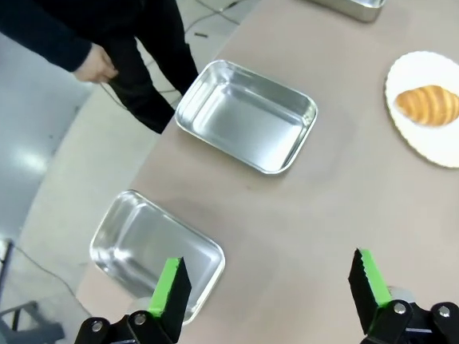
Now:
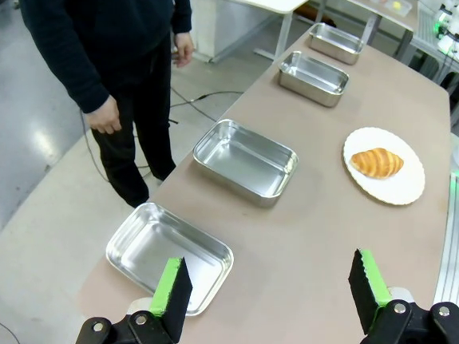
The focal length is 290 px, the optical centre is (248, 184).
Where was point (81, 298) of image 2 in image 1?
[83, 293]
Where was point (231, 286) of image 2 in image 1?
[232, 279]
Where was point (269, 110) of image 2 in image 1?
[284, 33]
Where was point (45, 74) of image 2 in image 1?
hidden
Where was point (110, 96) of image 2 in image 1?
[95, 46]
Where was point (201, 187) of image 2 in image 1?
[195, 154]
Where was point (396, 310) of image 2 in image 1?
on the gripper
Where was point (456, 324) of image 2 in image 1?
on the gripper
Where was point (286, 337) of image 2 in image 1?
[294, 338]
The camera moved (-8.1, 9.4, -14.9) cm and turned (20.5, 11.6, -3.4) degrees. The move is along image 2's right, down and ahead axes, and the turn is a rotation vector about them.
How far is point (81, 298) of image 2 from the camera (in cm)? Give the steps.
Same point in image 1: (83, 293)
Lens distortion: too large to triangulate
Depth by eye ≈ 41.2 cm
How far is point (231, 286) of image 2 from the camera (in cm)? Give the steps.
Same point in image 1: (232, 279)
Lens distortion: small
Without the rotation = (232, 279) rotated by (-20.5, -11.6, 3.4) degrees = (150, 420)
Disparity in y = 420 − 286 = 134 px
Pixels from centre = 420 − 184 = 236 px
Depth = (focal length × move down − pixels from centre × move ahead) / disparity = (290 × 9.4 − 236 × (-14.9)) / 134 = (2726 − (-3516.4)) / 134 = 6242.4 / 134 = 46.6 cm
